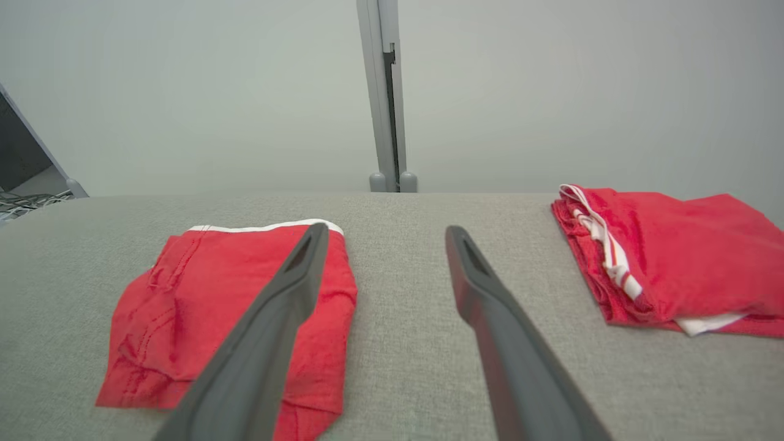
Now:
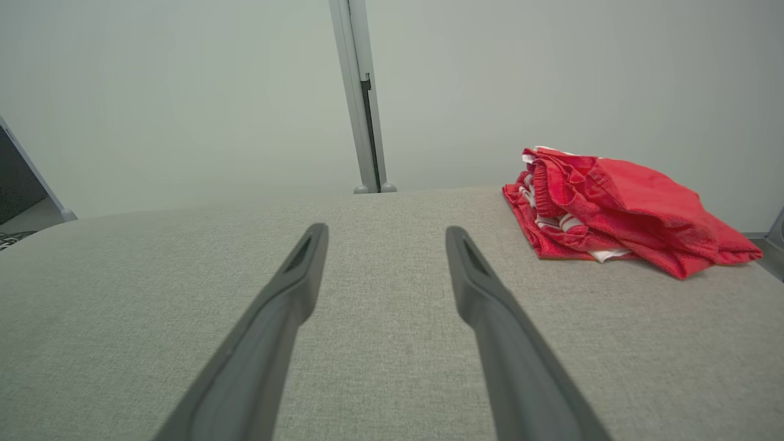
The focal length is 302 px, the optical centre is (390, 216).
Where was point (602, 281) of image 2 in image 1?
[691, 367]
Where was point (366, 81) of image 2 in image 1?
[390, 52]
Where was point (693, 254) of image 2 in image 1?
out of view
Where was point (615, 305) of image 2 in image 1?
[710, 409]
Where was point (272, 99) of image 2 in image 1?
[281, 71]
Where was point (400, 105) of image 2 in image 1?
[428, 83]
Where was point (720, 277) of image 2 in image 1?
out of view
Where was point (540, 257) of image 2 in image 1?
[608, 321]
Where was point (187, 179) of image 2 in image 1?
[191, 156]
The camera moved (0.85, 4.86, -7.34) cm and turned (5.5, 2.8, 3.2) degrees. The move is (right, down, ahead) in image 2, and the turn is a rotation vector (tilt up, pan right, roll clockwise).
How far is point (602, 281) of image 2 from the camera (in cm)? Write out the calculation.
Match in image 1: (691, 367)
Lens distortion: too large to triangulate
Depth by eye ≈ 25.8 cm
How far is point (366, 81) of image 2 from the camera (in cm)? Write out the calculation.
Match in image 1: (390, 52)
Lens distortion: small
Corrected for the turn = (390, 52) rotated by (-5.5, -2.8, -3.2) degrees = (368, 88)
Shift in y = 88 - 81 = 7 px, too small to triangulate
Depth by eye ≈ 64.9 cm
